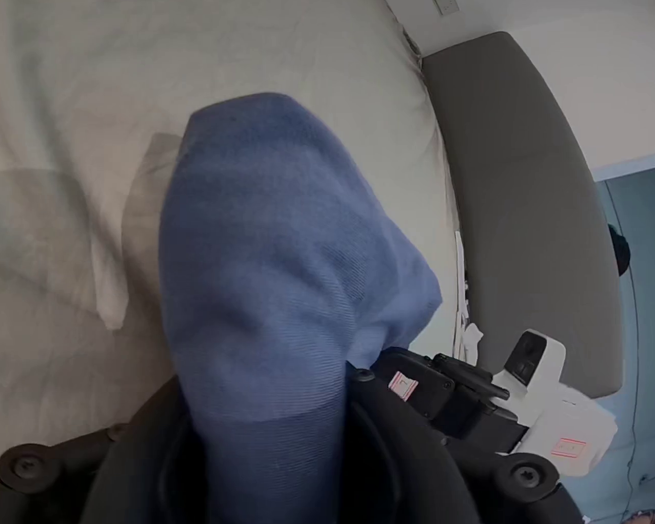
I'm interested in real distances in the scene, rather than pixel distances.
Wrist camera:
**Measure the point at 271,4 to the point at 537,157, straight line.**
approximately 0.972 meters

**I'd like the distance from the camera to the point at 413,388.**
approximately 0.188 meters

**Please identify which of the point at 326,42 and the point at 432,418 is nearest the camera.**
the point at 432,418

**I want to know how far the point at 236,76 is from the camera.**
approximately 0.147 meters

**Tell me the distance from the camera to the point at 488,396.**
approximately 0.162 meters

